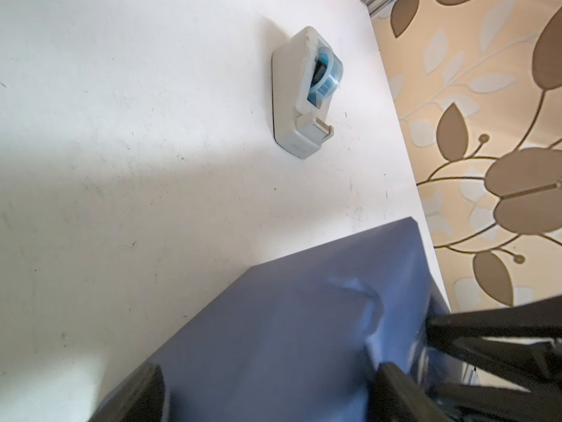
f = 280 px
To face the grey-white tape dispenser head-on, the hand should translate 3.3cm right and 6.5cm up.
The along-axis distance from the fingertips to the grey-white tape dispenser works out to 23.6cm.
